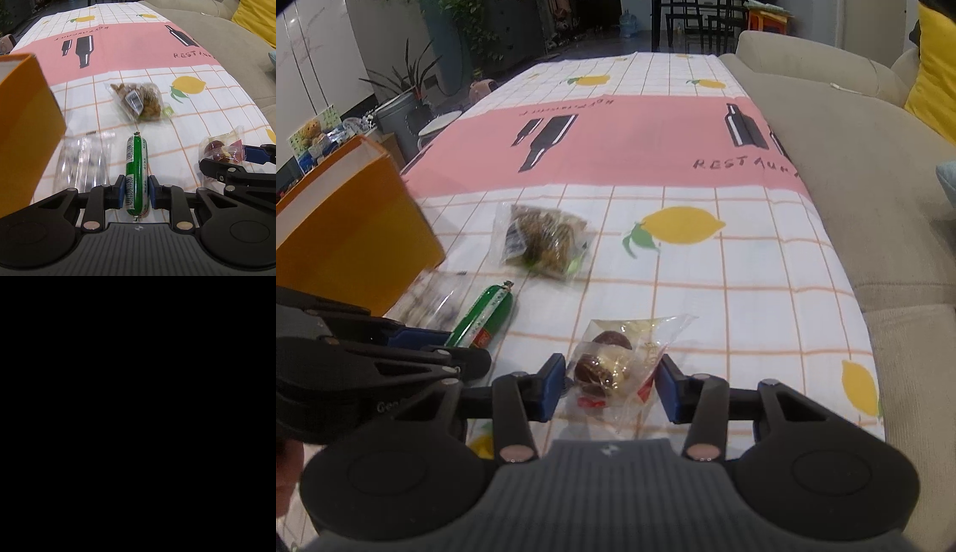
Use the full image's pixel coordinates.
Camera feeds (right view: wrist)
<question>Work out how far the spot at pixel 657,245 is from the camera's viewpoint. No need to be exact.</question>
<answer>about 24 cm</answer>
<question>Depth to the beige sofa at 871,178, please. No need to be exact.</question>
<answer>about 28 cm</answer>
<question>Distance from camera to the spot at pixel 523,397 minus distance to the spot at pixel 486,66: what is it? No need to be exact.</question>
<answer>about -222 cm</answer>
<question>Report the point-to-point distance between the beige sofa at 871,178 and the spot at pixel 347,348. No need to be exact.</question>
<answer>about 50 cm</answer>
